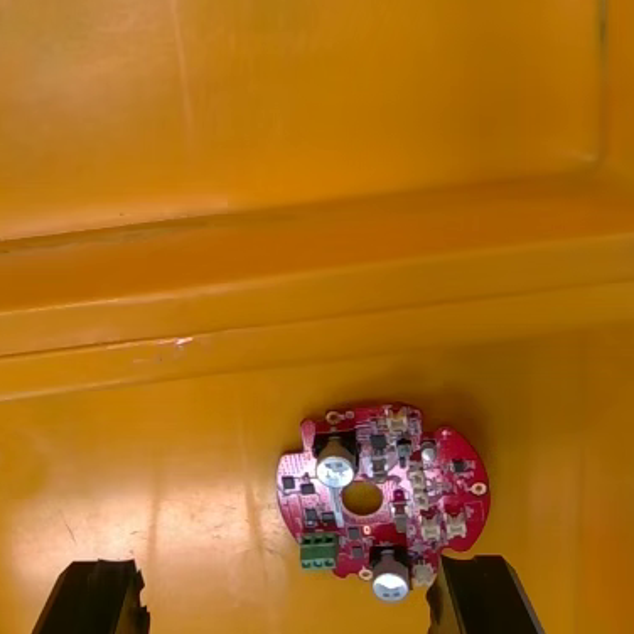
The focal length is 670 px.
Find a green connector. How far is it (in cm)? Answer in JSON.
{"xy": [312, 550], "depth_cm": 28.8}
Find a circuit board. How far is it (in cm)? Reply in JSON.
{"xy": [375, 491], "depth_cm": 28.9}
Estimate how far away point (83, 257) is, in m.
0.234
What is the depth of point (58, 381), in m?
0.203
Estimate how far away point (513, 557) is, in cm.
31.1
